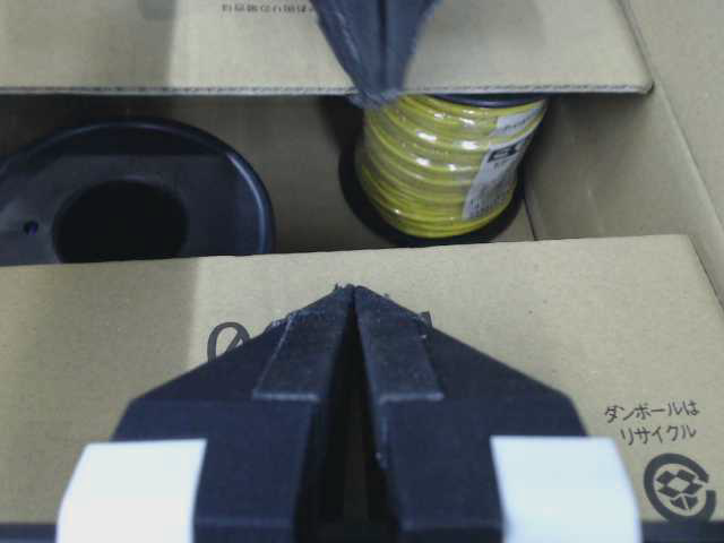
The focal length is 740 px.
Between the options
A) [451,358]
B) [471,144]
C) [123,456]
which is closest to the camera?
[123,456]

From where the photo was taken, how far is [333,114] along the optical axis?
1.191 feet

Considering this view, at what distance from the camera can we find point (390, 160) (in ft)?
0.99

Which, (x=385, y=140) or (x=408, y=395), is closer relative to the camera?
(x=408, y=395)

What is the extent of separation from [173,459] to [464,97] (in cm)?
21.0

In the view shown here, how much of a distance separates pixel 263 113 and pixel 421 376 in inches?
10.93

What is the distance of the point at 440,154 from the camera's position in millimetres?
287

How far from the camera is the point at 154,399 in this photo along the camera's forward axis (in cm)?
9.9

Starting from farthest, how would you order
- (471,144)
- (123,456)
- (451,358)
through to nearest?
(471,144)
(451,358)
(123,456)

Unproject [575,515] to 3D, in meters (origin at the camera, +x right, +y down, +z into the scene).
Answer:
(0.023, 0.025, 0.079)

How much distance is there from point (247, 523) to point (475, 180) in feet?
0.79

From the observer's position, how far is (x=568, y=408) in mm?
93

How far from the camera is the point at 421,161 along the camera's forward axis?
0.29 meters

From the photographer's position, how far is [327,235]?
324 millimetres

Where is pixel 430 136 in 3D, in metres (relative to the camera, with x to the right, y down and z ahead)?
(0.028, -0.056, 0.281)

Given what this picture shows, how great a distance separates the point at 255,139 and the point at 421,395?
272 millimetres

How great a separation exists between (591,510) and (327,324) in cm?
5.6

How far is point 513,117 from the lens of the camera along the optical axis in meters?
0.28

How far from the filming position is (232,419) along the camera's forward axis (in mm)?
93

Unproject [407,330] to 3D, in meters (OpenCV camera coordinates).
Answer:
(0.009, 0.008, 0.125)

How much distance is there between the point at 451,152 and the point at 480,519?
0.22 m

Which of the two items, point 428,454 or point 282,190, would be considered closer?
point 428,454

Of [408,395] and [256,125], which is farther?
[256,125]
